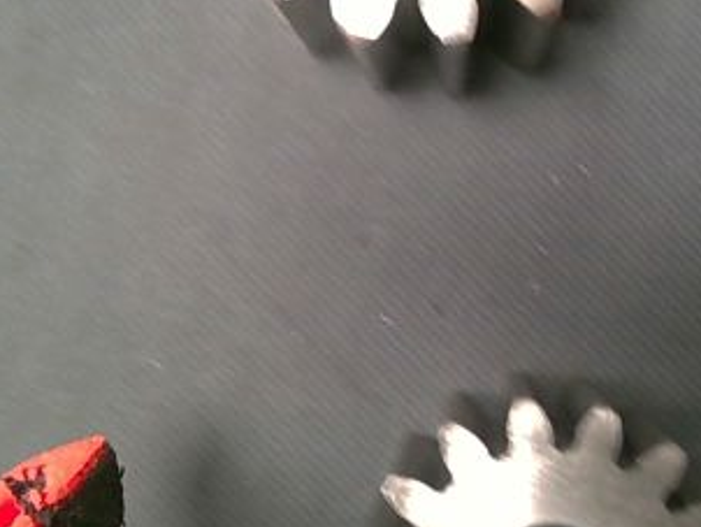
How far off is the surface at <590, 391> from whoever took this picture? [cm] approx. 11.0 cm
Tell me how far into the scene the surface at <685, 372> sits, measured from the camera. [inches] approx. 4.3 in
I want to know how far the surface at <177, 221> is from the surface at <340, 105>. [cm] approx. 2.5 cm
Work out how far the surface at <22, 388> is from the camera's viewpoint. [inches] approx. 4.7 in
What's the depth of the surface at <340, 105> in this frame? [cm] approx. 11.4 cm
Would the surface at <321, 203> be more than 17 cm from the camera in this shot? no
